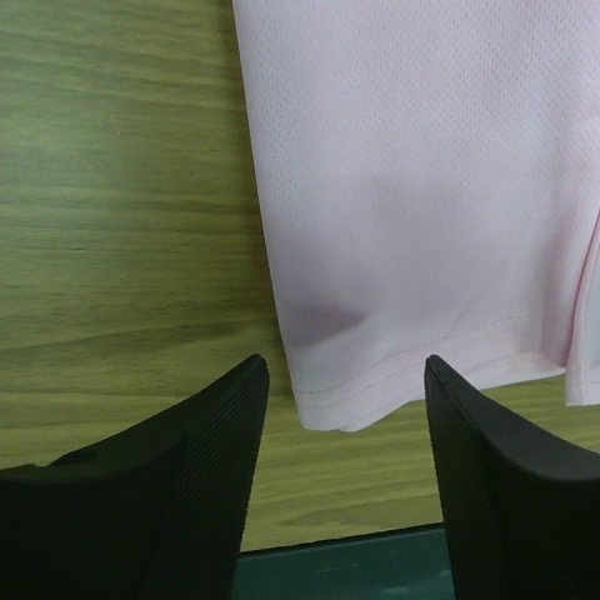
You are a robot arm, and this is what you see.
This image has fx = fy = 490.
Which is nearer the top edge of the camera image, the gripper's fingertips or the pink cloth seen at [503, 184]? The pink cloth seen at [503, 184] is nearer the top of the camera image than the gripper's fingertips.
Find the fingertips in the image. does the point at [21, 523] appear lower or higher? The point at [21, 523] is lower in the image.
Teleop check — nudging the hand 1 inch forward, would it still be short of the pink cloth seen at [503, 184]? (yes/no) Yes
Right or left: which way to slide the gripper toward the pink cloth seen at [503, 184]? Right, that's it.
